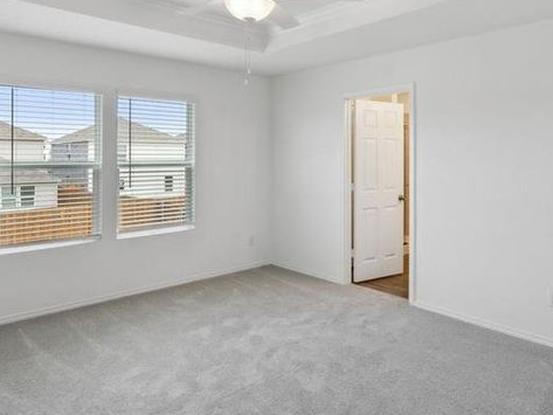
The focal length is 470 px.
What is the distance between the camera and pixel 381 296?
472 cm

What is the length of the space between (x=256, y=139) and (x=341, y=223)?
1.46m

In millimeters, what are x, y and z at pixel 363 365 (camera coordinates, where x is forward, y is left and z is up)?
(3207, -566, -1019)

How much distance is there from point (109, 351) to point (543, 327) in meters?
3.15

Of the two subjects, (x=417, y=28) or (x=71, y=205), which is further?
(x=71, y=205)

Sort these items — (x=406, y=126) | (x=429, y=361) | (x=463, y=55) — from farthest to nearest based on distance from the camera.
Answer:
(x=406, y=126), (x=463, y=55), (x=429, y=361)

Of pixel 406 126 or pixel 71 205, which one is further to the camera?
pixel 406 126

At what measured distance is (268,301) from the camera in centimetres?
450

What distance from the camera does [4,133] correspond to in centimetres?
377

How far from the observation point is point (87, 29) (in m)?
3.57

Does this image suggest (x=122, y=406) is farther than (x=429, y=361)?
No

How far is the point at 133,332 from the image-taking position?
147 inches

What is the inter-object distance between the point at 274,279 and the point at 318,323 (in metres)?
1.31

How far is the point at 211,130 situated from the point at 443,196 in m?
2.52

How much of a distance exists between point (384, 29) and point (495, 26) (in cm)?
83

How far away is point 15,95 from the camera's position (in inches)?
149

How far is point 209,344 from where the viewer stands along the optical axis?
352 cm

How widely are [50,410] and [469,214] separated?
3.30 meters

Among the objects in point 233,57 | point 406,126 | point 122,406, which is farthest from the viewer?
point 406,126

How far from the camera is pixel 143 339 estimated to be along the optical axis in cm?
360

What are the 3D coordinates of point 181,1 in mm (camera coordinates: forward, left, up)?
(3542, 748, 1630)

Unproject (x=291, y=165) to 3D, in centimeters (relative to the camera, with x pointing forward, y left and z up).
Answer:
(553, -18, 52)

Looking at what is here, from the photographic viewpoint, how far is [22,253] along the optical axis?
3940 millimetres
